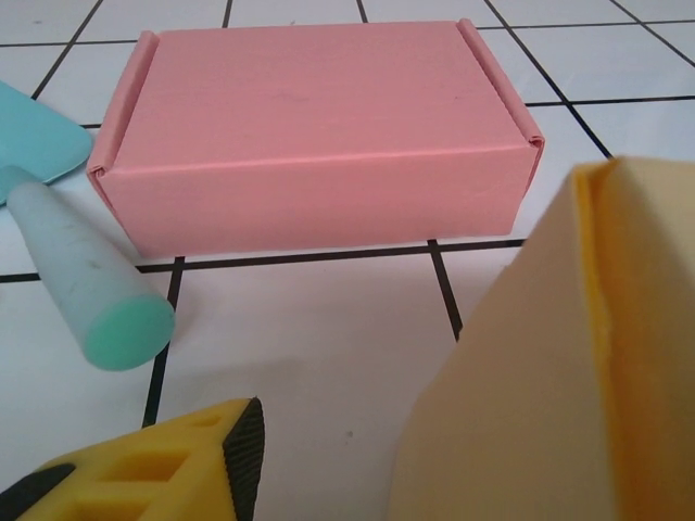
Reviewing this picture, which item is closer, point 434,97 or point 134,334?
point 134,334

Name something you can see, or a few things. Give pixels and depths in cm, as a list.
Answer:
- teal trowel (87, 282): 12.0 cm

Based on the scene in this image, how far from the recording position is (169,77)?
0.567 ft

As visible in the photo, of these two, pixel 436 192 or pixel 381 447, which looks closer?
pixel 381 447

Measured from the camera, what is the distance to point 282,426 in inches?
4.98

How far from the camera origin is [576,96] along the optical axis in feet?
0.80

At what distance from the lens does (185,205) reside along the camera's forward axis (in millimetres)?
149

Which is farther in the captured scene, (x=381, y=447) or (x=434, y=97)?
(x=434, y=97)

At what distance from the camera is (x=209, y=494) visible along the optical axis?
0.06 metres

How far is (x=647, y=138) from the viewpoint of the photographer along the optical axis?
219 millimetres

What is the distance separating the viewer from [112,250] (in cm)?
13.6

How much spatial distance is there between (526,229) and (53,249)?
0.17m

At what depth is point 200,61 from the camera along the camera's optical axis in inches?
7.12

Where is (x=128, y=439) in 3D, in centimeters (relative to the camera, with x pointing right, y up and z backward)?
(-3.6, -2.9, -7.1)

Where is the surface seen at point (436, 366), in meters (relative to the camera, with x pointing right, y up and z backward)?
(0.029, -0.033, -0.139)

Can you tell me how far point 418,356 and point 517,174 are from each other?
74 millimetres

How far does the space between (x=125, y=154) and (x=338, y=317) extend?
0.295ft

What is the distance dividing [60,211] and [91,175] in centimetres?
2.8
